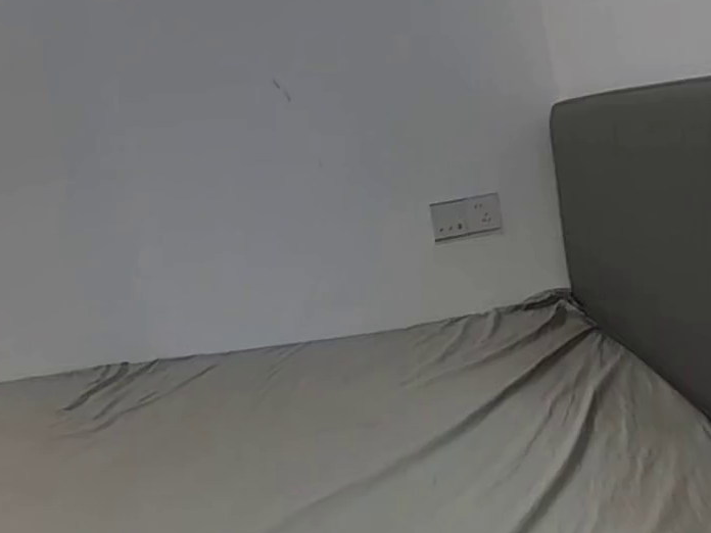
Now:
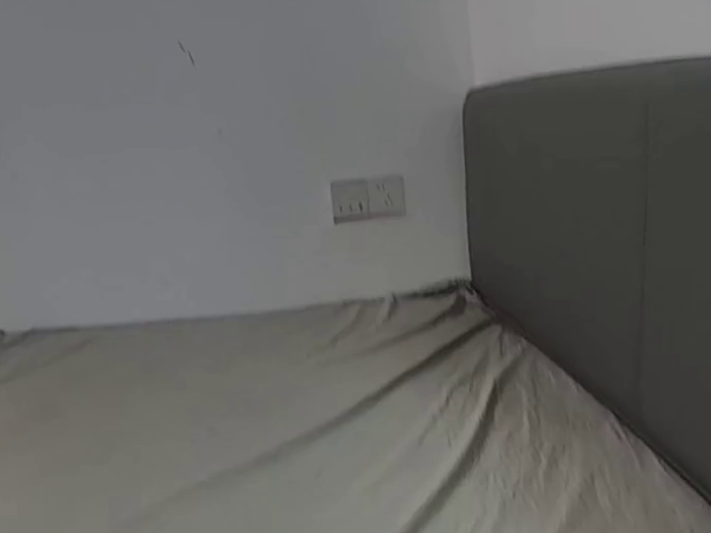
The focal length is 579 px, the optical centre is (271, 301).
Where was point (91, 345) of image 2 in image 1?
[211, 373]
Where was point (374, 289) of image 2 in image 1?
[477, 304]
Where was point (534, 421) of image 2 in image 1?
[632, 426]
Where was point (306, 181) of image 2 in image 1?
[406, 205]
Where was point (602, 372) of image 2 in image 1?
[693, 376]
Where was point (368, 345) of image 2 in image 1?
[474, 361]
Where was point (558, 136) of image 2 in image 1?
[639, 151]
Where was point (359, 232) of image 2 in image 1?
[460, 249]
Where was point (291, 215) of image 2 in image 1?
[394, 239]
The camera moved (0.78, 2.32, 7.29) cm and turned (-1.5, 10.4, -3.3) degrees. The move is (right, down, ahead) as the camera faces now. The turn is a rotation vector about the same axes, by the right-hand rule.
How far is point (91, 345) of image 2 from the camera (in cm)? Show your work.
Match in image 1: (211, 373)
Lens distortion: small
Without the rotation = (211, 373) rotated by (1.5, -10.4, 3.3) degrees = (98, 353)
Shift in y = 353 - 345 = 8 px, too small to triangulate
Estimated depth ≈ 130.0 cm
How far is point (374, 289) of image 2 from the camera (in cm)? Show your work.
Match in image 1: (477, 304)
Lens distortion: too large to triangulate
Estimated depth ≈ 143.1 cm
